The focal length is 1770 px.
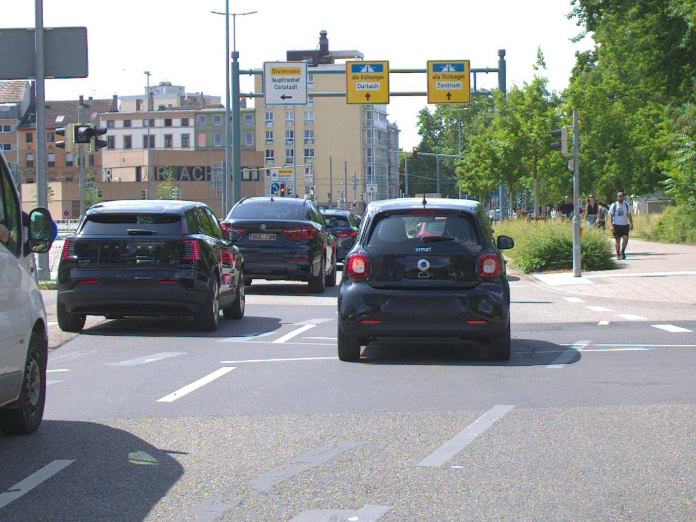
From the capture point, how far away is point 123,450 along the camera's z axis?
10642mm

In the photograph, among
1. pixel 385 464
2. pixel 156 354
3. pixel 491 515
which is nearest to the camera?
pixel 491 515

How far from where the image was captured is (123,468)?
32.8 ft

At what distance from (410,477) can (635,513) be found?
4.87 feet

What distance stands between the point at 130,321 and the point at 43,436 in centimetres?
880

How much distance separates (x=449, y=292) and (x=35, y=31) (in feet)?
62.5

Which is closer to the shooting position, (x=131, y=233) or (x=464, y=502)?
(x=464, y=502)

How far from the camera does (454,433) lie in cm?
1156

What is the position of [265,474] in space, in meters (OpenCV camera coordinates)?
(-0.45, 1.16, 9.77)

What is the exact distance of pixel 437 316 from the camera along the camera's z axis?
16102 millimetres

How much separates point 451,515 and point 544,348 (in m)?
9.75

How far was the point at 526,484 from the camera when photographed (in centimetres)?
951

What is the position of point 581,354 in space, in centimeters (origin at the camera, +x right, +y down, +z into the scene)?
(228, 90, 1728)

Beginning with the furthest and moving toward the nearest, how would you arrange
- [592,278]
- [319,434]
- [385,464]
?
[592,278] > [319,434] > [385,464]

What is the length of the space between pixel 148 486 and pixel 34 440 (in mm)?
1885

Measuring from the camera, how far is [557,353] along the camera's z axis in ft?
56.9

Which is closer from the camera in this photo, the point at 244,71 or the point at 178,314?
the point at 178,314

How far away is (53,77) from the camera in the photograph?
3295cm

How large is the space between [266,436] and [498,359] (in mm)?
5779

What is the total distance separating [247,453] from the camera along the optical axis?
10574 mm

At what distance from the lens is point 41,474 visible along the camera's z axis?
978cm

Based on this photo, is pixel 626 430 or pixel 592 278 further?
pixel 592 278

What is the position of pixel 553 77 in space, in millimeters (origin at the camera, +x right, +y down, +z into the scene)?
(5823, -5145, 49935)
